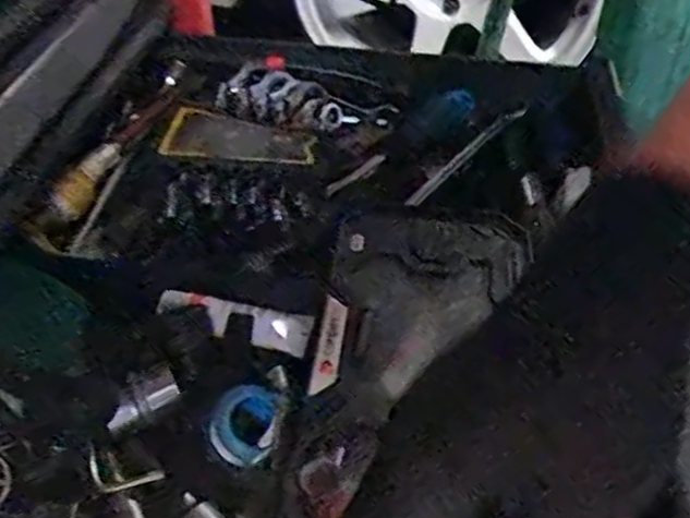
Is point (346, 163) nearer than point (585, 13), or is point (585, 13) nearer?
point (346, 163)

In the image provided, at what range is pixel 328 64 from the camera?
24.14 inches

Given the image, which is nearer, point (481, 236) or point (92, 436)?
point (92, 436)

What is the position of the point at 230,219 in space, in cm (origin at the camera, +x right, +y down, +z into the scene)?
(-7.3, -2.5, 47.1)

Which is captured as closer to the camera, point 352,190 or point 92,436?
point 92,436

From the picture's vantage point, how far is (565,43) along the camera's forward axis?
3.723 feet

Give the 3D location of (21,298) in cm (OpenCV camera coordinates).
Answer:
(-17.7, 2.1, 40.7)

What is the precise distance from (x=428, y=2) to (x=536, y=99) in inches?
26.16

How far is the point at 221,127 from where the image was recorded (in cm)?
52.9

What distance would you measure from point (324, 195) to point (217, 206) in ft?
0.250

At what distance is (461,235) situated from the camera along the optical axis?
446 mm

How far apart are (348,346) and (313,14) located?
0.903 m

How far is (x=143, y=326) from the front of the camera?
420 mm

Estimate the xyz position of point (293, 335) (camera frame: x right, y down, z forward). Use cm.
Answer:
(-2.9, 4.4, 42.7)

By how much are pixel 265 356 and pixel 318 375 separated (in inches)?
2.46

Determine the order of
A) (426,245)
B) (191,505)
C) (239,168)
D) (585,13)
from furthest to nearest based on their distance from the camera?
1. (585,13)
2. (239,168)
3. (426,245)
4. (191,505)

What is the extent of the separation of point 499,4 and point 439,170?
0.232 m

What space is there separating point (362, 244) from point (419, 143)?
0.526 feet

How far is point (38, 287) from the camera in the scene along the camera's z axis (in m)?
0.413

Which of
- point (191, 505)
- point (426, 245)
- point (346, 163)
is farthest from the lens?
point (346, 163)

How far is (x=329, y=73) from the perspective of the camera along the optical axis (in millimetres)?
607

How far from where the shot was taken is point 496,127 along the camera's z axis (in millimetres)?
570

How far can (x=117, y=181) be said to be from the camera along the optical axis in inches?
20.77
